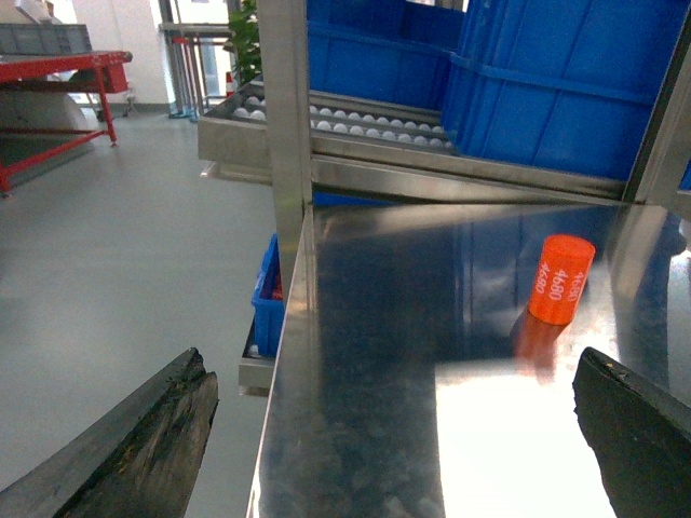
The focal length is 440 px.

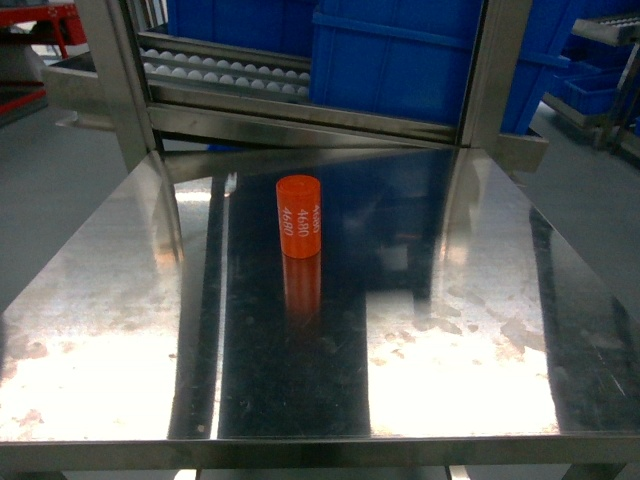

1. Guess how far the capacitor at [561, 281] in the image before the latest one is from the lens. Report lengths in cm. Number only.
42.6
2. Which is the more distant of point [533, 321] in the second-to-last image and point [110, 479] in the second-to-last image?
point [533, 321] in the second-to-last image
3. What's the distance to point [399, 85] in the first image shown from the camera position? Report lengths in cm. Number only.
119.1
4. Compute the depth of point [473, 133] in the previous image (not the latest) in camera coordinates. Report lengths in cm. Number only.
79.7
